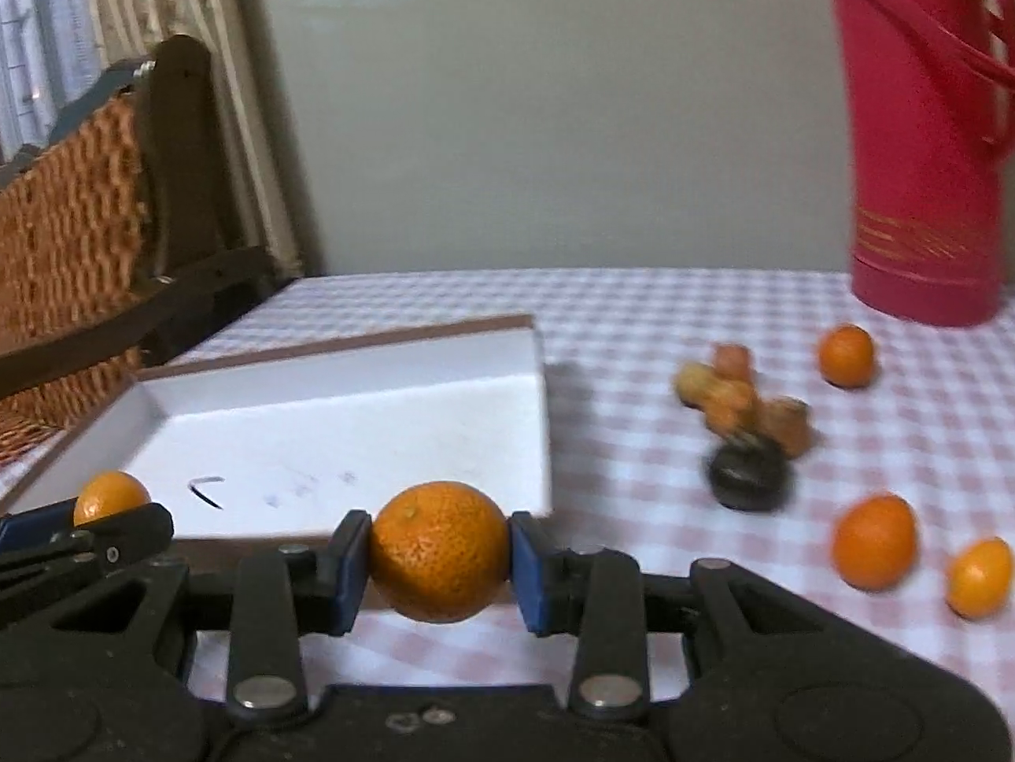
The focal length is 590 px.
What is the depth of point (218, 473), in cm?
36.3
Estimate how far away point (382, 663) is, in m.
0.21
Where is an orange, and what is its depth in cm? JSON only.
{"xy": [438, 541], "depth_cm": 12.3}
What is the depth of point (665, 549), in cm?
23.2
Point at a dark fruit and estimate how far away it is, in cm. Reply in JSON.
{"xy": [749, 471], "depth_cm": 23.1}
